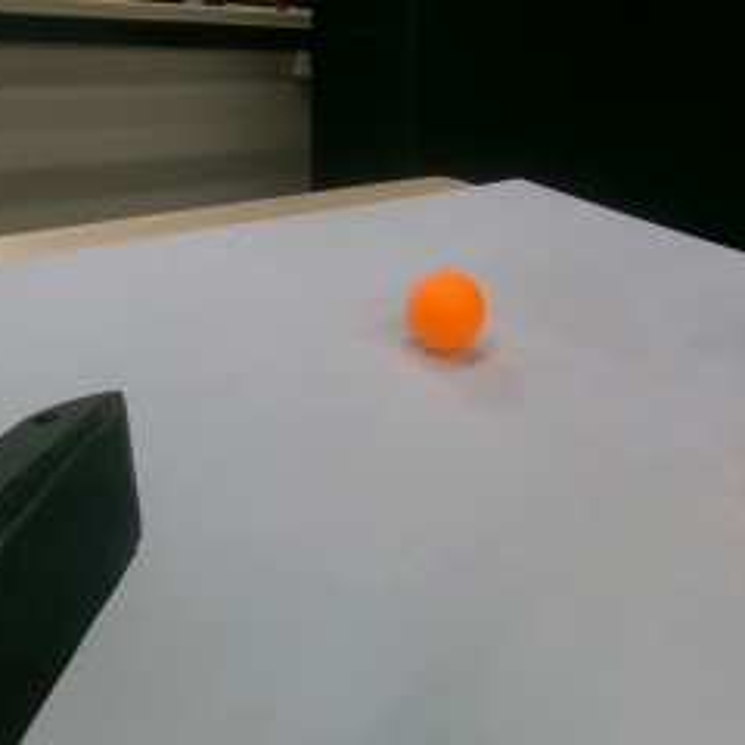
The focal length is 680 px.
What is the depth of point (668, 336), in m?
0.395
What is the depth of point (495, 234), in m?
0.519
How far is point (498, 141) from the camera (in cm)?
123.9
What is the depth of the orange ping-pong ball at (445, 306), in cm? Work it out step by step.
Physical size ≈ 4.0 cm
Edges: (445, 271), (445, 352)
Size in pixels = 352 - 271 = 81 px
Depth = focal length × physical size / size in pixels = 680 × 4.0 / 81 = 33.6 cm
